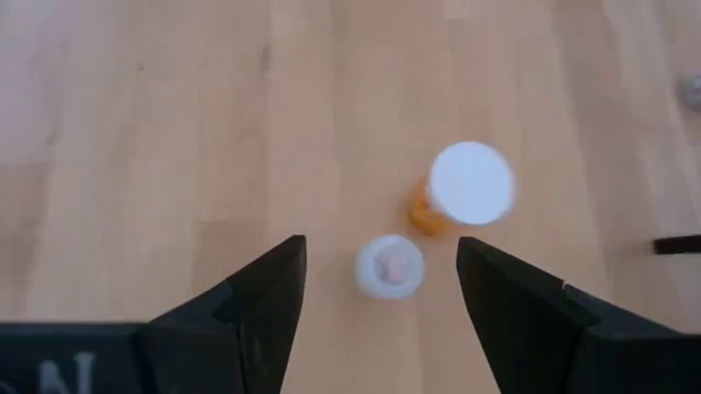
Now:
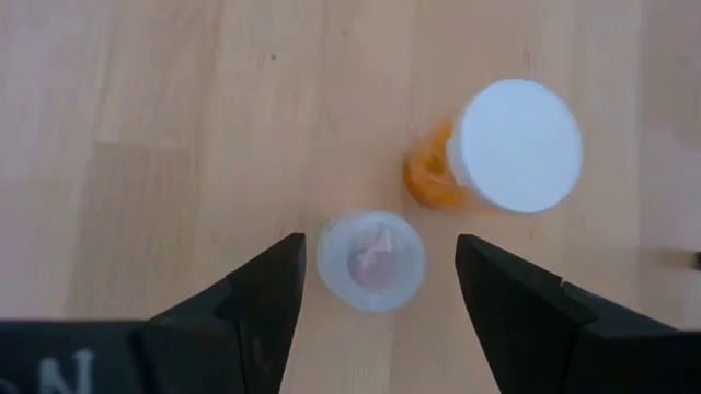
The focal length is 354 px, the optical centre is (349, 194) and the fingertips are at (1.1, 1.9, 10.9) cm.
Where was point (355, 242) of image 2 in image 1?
[378, 256]
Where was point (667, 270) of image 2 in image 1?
[634, 258]
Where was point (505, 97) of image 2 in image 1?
[457, 155]
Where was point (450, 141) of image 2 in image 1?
[427, 186]
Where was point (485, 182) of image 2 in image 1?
[452, 208]
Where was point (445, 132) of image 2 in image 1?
[424, 181]
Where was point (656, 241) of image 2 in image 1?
[615, 237]
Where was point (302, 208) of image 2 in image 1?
[339, 245]
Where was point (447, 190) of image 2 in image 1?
[434, 218]
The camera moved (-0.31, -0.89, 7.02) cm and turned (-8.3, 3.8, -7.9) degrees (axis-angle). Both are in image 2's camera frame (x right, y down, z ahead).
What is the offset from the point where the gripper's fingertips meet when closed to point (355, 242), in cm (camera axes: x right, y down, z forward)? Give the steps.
In image 1: (378, 256)
Lens distortion: small
With the camera's turn undone = (378, 256) rotated by (8.3, -3.8, 7.9) degrees = (349, 206)
Parallax in y = 206 - 242 = -36 px
Pixels from centre = 206 - 194 = 12 px
Depth = (focal length × move down - pixels from centre × move ahead) / parallax = (354 × (-0.89) - 12 × 7.02) / (-36) = (-315.06 - 84.24) / (-36) = -399.3 / (-36) = 11.1 cm
Right of the camera = (x - centre x) × depth / focal length = (355 - 349) × 11.1 / 354 = 0.2 cm
Down from the camera = (y - centre y) × depth / focal length = (242 - 194) × 11.1 / 354 = 1.5 cm
From the fingertips = (right, down, depth) - fingertips = (0.2, 1.5, 11.1) - (1.1, 1.9, 10.9) = (-0.9, -0.4, 0.2) cm
Is that point where the fingertips would close? yes
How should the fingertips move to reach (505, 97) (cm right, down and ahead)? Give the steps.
In image 1: (457, 155)
Lens distortion: small
With the camera's turn undone = (457, 155) rotated by (8.3, -3.8, 7.9) degrees = (442, 117)
Parallax in x = 442 - 505 = -63 px
Pixels from centre = 442 - 349 = 93 px
Depth = (focal length × move right - pixels from centre × move ahead) / parallax = (354 × (-0.31) - 93 × 7.02) / (-63) = (-109.74 - 652.86) / (-63) = -762.6 / (-63) = 12.1 cm
Right of the camera = (x - centre x) × depth / focal length = (505 - 349) × 12.1 / 354 = 5.3 cm
Down from the camera = (y - centre y) × depth / focal length = (97 - 194) × 12.1 / 354 = -3.3 cm
From the fingertips = (right, down, depth) - fingertips = (5.3, -3.3, 12.1) - (1.1, 1.9, 10.9) = (4.2, -5.2, 1.2) cm
Is that point where the fingertips would close? no
